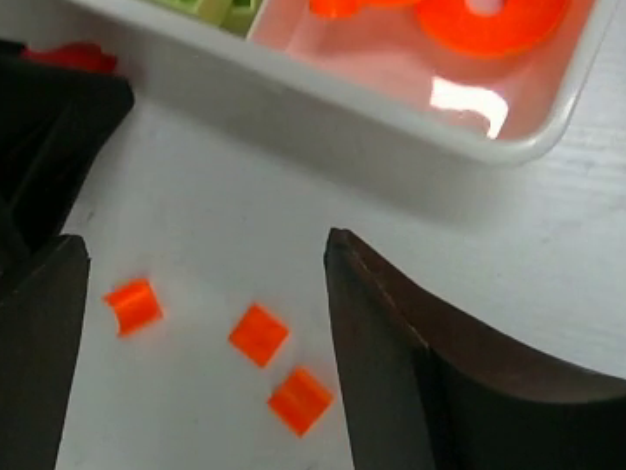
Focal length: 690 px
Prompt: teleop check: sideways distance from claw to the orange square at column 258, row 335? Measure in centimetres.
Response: Right 1.5 centimetres

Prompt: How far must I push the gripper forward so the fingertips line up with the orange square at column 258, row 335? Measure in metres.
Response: 0.024 metres

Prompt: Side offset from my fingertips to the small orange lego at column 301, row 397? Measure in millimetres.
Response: Right 29 millimetres

